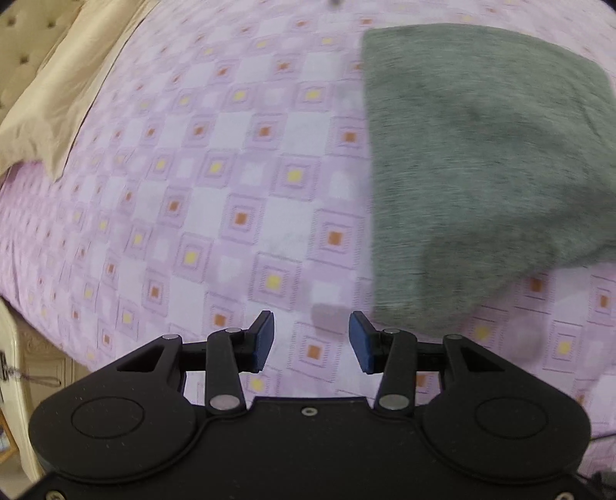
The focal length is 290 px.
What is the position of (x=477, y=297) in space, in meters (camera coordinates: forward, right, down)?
(0.140, 0.092, 0.023)

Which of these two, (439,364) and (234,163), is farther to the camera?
(234,163)

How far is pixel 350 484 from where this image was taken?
0.130 ft

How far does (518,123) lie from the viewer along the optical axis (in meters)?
0.136

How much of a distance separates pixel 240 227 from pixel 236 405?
0.149 m

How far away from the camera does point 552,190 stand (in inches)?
4.88

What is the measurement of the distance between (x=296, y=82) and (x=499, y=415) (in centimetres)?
24.5

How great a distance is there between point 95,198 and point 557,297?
429 mm

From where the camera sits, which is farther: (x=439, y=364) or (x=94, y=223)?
(x=94, y=223)

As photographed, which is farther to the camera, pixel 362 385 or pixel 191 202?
pixel 191 202

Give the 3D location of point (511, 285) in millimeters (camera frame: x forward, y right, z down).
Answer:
(138, 116, 17)

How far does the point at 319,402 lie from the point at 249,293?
133 millimetres

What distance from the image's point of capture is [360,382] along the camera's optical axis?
0.161 meters

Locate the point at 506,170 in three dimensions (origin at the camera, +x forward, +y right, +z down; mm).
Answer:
(137, 116, -51)

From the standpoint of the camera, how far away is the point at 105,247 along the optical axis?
0.780ft

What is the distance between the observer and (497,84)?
14.5 centimetres

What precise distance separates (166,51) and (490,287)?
0.430 metres

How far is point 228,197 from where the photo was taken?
201mm

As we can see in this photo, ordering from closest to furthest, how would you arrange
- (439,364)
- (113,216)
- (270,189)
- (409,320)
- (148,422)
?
1. (148,422)
2. (439,364)
3. (409,320)
4. (270,189)
5. (113,216)

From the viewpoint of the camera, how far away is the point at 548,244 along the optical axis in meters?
0.127

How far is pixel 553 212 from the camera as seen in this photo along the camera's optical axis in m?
0.124

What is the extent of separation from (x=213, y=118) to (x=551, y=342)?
0.305m

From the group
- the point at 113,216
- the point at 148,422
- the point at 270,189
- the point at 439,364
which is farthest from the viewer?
the point at 113,216
